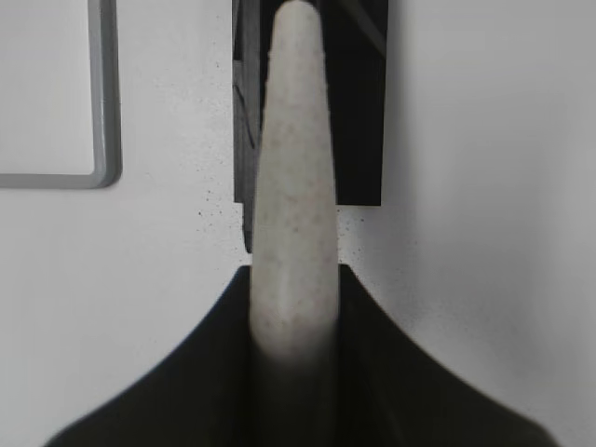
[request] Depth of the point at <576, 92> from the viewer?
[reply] The camera is 9.0 inches from the point at <576, 92>.
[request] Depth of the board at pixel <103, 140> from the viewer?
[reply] The camera is 9.8 inches from the board at pixel <103, 140>.
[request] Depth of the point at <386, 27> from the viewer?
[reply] The camera is 9.0 inches from the point at <386, 27>.
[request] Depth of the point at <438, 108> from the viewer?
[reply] The camera is 9.3 inches from the point at <438, 108>.
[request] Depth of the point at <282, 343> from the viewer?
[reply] The camera is 3.6 inches from the point at <282, 343>.
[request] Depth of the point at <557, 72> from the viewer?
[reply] The camera is 8.9 inches from the point at <557, 72>.
